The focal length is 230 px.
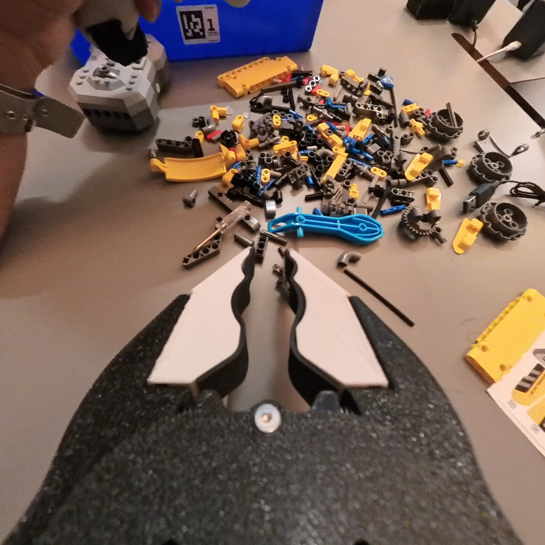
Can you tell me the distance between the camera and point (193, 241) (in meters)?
0.185

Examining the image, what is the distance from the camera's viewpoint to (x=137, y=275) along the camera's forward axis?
6.73 inches

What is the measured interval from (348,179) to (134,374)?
22.8cm

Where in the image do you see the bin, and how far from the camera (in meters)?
(244, 29), 0.254 meters

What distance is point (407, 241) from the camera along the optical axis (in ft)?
0.663

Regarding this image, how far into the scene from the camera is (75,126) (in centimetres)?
16.0

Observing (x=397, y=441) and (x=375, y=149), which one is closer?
(x=397, y=441)

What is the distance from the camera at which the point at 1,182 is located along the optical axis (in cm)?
14.1

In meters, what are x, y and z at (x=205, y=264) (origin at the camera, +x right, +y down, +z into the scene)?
(-0.052, -0.006, 0.179)

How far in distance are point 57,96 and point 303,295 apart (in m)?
0.320

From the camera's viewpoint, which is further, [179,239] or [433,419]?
[179,239]

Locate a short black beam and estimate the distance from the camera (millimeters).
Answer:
(261, 246), 185 millimeters

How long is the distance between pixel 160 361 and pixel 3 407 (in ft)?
0.499

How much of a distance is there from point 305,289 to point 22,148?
199 mm

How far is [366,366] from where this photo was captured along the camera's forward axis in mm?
68

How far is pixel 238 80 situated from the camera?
25.0 centimetres

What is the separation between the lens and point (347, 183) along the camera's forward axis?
0.698 feet

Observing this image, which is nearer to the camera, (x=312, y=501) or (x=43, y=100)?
(x=312, y=501)

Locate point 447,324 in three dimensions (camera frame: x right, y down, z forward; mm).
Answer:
(136, 40, 178)
